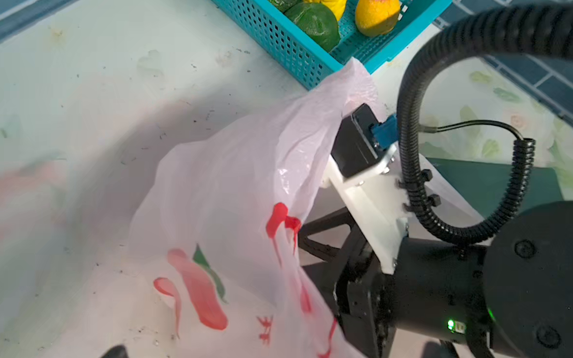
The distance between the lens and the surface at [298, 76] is 457 millimetres.
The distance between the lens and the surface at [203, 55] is 461 millimetres.
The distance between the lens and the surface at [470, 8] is 568 millimetres.
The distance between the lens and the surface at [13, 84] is 399 millimetres.
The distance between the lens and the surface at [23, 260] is 336 millimetres.
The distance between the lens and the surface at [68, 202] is 363 millimetres.
